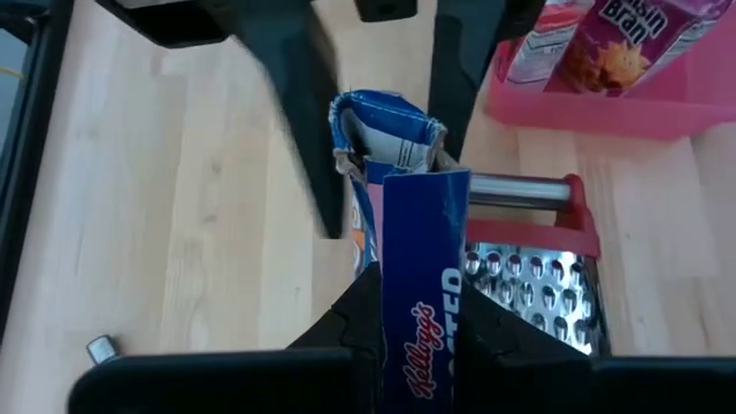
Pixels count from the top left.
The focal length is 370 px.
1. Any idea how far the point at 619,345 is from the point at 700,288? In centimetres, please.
7.8 centimetres
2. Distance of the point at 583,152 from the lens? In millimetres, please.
322 millimetres
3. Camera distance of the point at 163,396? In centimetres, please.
3.6 centimetres
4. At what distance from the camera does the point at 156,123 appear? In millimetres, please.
385 millimetres
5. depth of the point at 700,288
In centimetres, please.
28.5 centimetres
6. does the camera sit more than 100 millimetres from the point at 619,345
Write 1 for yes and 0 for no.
1
